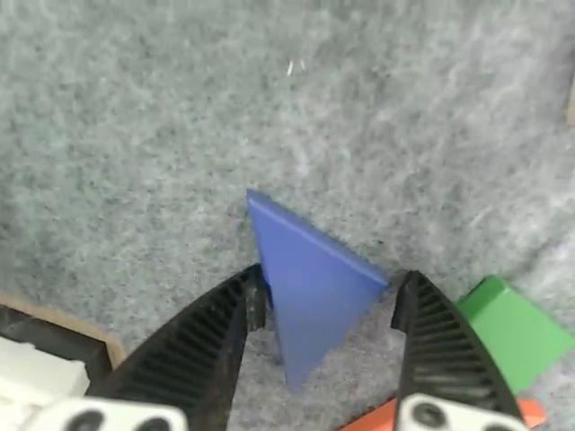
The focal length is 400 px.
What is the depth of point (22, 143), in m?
0.10
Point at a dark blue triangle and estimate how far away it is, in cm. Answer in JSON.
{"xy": [310, 279], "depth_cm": 11.0}
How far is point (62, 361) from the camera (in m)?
0.12
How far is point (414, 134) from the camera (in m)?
0.10
